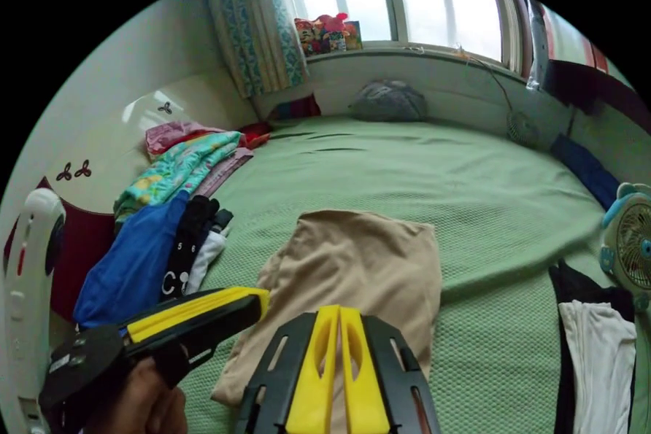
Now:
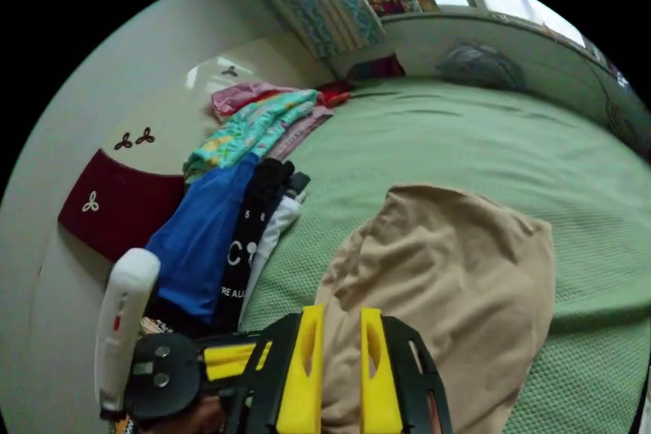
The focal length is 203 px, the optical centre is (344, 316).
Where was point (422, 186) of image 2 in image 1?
[325, 211]
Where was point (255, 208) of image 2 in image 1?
[187, 241]
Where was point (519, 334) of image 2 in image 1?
[415, 306]
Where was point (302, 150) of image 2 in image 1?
[224, 190]
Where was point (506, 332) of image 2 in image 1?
[405, 307]
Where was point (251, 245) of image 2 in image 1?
[183, 274]
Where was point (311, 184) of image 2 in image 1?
[233, 219]
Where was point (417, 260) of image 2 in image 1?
[325, 267]
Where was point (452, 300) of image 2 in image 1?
[358, 293]
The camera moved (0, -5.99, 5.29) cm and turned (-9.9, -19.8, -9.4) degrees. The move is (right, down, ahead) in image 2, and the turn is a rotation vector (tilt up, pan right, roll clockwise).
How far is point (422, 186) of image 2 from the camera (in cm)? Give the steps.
In image 1: (325, 211)
Lens distortion: too large to triangulate
Depth by eye ≈ 26.2 cm
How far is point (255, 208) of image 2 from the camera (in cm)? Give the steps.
In image 1: (187, 241)
Lens distortion: too large to triangulate
Depth by eye ≈ 35.1 cm
